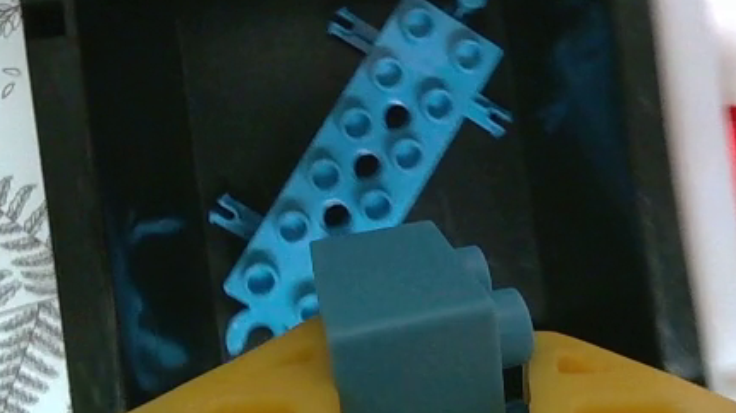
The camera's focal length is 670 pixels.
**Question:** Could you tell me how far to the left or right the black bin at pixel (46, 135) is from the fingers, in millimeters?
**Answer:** 70 millimeters to the left

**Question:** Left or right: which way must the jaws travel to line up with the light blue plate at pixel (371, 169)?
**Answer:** Left

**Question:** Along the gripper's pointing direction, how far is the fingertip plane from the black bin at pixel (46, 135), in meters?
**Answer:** Approx. 0.035 meters

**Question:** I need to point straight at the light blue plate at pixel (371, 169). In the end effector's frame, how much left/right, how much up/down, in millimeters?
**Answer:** 18 millimeters to the left; 22 millimeters down

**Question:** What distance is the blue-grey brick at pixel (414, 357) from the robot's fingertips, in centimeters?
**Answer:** Approx. 2.6 centimeters

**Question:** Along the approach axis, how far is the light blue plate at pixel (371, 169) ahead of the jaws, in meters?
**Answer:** Approx. 0.091 meters

